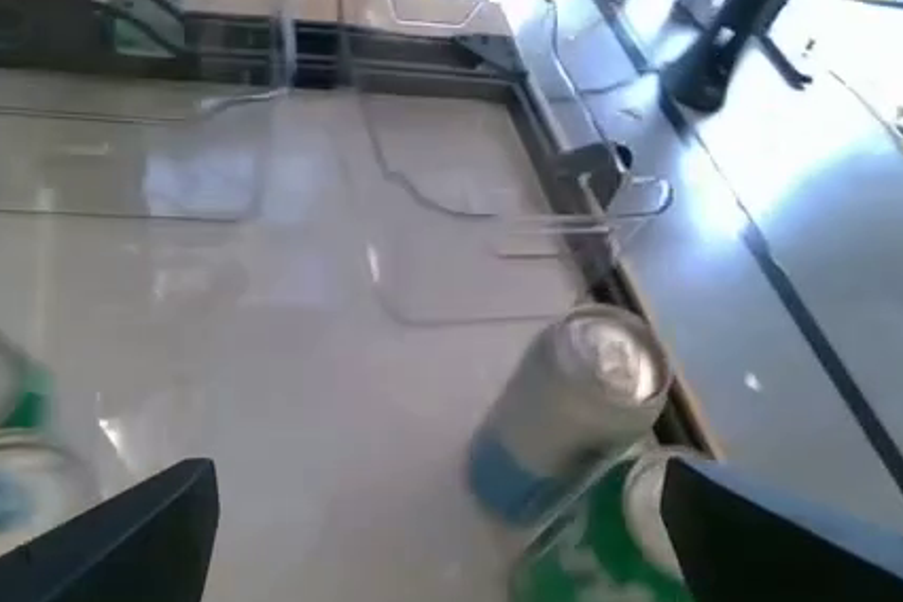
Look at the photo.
For alignment with the gripper, which side of the frame should the grey can located at <583, 410> be shifted toward?
Answer:
left
Tell me: does a rightward step of the gripper take it away from the green can located at <605, 569>?
Answer:
No
Moving the gripper 4 in ahead, are its fingertips carried past the grey can located at <583, 410>?
Answer:
No
In the image, does the grey can located at <583, 410> appear up or down from the green can located at <605, 569>?
Answer:
up
